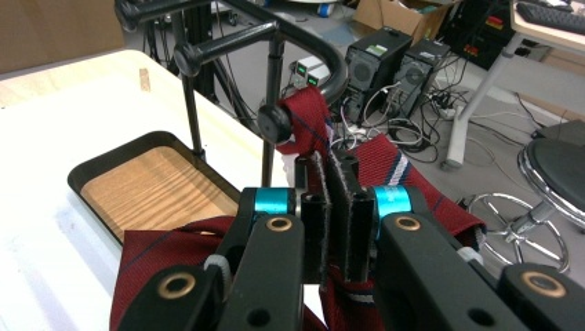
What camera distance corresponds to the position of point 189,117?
255mm

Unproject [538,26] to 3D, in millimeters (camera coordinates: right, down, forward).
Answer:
(767, -432, 922)

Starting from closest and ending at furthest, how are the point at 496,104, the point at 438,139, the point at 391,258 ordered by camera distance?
the point at 391,258 < the point at 438,139 < the point at 496,104

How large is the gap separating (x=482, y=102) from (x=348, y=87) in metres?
1.04

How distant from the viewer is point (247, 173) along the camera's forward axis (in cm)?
33.6

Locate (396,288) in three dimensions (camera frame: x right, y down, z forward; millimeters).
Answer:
(23, 27, 65)

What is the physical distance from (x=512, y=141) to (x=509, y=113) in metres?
0.32

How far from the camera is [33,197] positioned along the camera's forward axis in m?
0.27

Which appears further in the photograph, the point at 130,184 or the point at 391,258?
the point at 130,184

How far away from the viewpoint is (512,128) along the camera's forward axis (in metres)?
1.73

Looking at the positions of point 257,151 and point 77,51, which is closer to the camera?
point 257,151

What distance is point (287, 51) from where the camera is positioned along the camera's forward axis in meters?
2.08

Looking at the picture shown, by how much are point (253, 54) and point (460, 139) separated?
1341 mm

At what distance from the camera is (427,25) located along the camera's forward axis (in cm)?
211.9

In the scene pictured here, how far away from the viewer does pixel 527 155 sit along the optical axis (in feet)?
2.76

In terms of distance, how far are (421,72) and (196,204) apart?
1.42 metres

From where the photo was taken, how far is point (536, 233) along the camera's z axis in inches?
44.59

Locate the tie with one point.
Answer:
(385,164)
